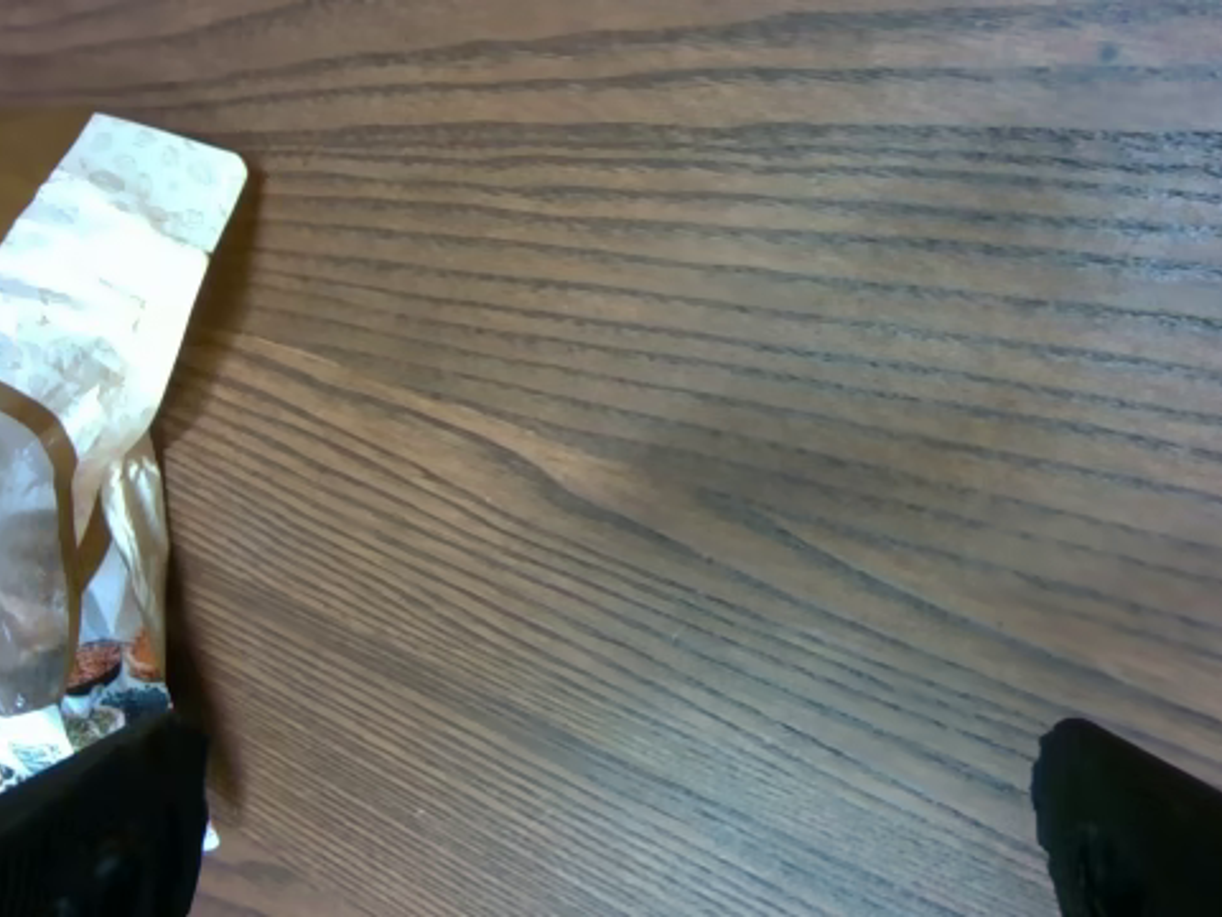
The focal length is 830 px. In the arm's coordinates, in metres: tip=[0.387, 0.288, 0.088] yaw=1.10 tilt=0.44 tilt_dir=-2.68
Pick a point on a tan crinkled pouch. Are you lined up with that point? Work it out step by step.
Tan crinkled pouch: pixel (34, 217)
Going straight down, the gripper lands at: (795, 547)
Gap right in the picture: about -0.184 m
Gap up in the picture: about 0.073 m
Picture right, in the arm's axes = (cos(yaw), sin(yaw)) = (cos(1.10), sin(1.10)) = (0.454, 0.891)
Picture up, in the arm's axes = (-sin(yaw), cos(yaw)) = (-0.891, 0.454)
Move = gap right * picture right + gap up * picture up = -0.184 * (0.454, 0.891) + 0.073 * (-0.891, 0.454) = (-0.149, -0.131) m
Target = tip + move = (0.387, 0.288) + (-0.149, -0.131) = (0.238, 0.157) m
Length of the move = sqrt((-0.149)^2 + (-0.131)^2) = 0.198 m
Lined up (within 0.02 m)? 0.198 >= 0.02, so no
